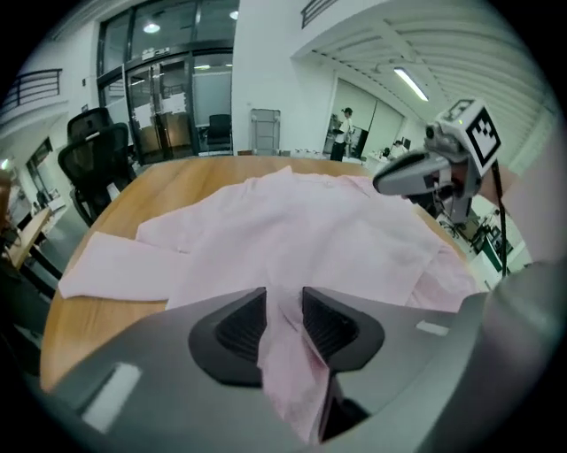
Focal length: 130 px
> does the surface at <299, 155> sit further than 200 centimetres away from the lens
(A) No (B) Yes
(B)
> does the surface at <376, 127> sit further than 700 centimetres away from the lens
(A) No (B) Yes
(A)
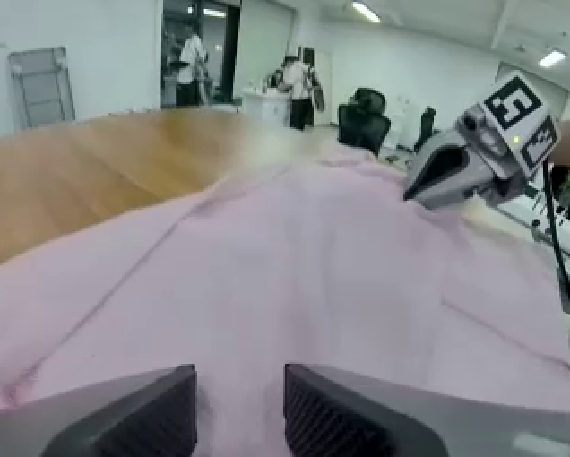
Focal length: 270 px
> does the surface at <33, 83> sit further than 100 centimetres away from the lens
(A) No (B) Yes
(B)
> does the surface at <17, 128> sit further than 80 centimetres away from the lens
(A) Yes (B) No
(A)
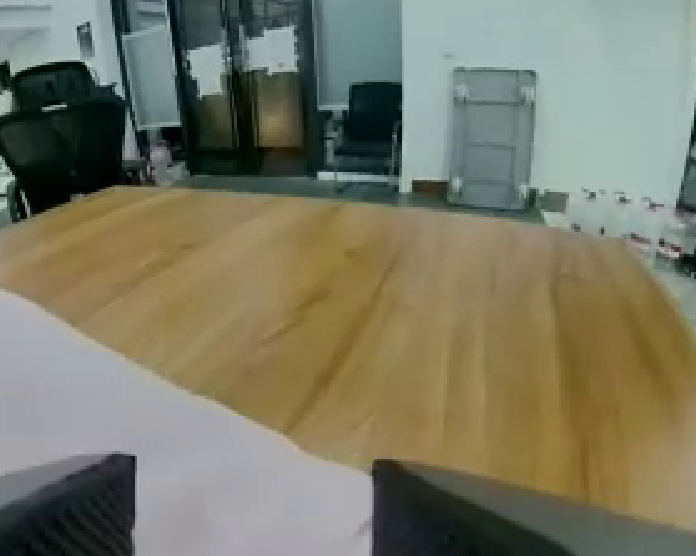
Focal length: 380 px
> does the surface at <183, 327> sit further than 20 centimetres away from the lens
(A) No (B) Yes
(B)
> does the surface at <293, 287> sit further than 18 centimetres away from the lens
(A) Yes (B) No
(A)
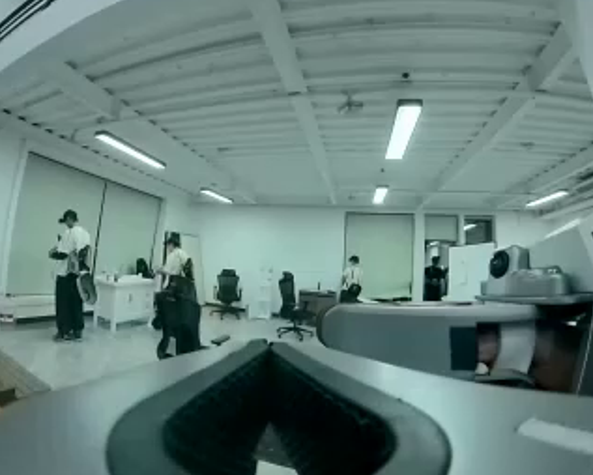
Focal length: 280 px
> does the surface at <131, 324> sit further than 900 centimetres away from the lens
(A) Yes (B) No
(B)
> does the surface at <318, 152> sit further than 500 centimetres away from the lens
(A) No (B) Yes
(A)
